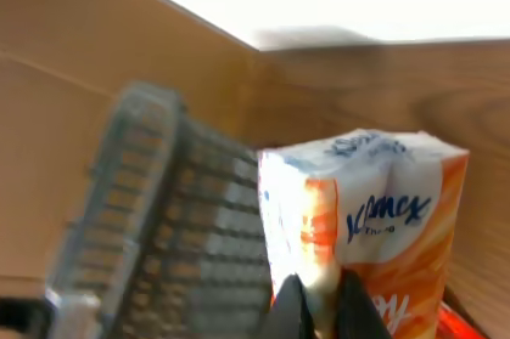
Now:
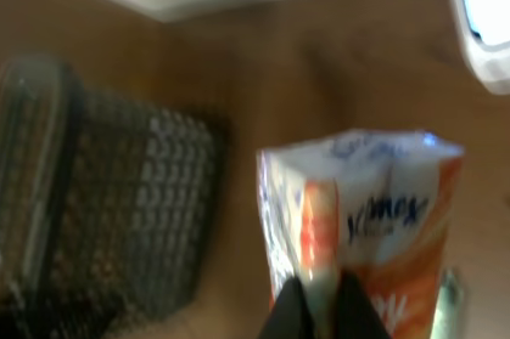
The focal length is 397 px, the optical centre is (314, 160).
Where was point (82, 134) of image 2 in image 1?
[182, 173]
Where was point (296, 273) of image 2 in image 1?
on the gripper
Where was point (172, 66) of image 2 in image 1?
[266, 105]
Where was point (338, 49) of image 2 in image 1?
[458, 118]
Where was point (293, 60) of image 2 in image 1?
[402, 121]
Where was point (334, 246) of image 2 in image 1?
moved
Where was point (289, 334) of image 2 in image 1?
on the gripper
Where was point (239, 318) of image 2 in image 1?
out of view
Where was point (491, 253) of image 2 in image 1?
out of view
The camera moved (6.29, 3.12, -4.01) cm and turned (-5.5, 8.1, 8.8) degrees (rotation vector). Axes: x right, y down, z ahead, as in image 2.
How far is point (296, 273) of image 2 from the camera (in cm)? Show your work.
Match in image 1: it moves with the camera, so can't triangulate
Depth by eye ≈ 9.1 cm
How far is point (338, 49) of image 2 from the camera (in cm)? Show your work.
Match in image 1: (458, 118)
Lens distortion: small
Corrected for the turn = (458, 118) rotated by (5.5, -8.1, -8.8) degrees = (389, 64)
Parallax in x = 389 - 338 = 51 px
Pixels from centre = 389 - 314 = 75 px
Depth = (focal length * move right - pixels from centre * move ahead) / parallax = (397 * 6.29 - 75 * (-4.01)) / 51 = (2497.13 - (-300.75)) / 51 = 2797.88 / 51 = 54.9 cm
